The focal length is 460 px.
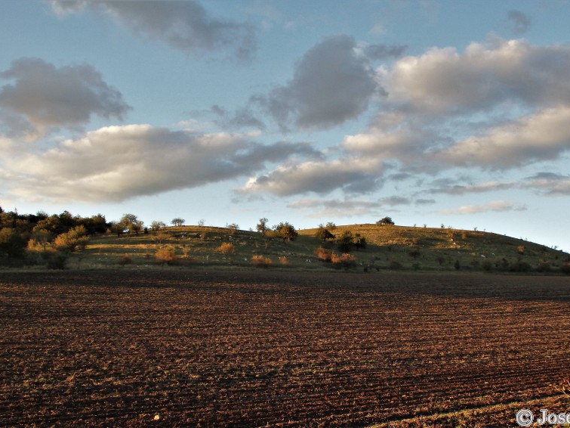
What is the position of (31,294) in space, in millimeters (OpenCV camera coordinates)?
(-14093, 4492, 26231)

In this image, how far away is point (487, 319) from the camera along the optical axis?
76.8 ft

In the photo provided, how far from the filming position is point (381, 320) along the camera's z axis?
72.9 feet

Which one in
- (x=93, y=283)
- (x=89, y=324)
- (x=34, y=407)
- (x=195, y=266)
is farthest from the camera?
(x=195, y=266)

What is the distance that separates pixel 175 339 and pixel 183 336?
729 millimetres

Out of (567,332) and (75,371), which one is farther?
(567,332)

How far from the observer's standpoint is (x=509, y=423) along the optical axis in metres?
9.55

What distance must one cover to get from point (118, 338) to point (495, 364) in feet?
42.0

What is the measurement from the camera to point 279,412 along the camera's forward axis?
9903 mm

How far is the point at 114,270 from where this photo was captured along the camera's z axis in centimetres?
4078

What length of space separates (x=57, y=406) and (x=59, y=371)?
106 inches

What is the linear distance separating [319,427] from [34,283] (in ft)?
90.3

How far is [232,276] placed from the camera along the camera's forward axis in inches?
1589

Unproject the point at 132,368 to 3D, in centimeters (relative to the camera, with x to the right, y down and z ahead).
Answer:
(-417, 424, 1279)

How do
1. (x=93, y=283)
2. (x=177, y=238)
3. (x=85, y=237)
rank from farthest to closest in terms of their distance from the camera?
(x=177, y=238) > (x=85, y=237) > (x=93, y=283)

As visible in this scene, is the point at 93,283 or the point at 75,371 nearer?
the point at 75,371

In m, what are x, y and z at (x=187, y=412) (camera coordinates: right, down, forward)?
(-2.05, 4.20, 9.81)

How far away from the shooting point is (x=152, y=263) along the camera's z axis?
49441 millimetres

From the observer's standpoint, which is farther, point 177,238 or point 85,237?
point 177,238

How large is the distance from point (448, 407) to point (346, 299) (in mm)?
18806

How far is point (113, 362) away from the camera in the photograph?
13375mm

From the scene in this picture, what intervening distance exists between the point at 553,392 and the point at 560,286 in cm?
3855

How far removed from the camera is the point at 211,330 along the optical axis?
18399 millimetres
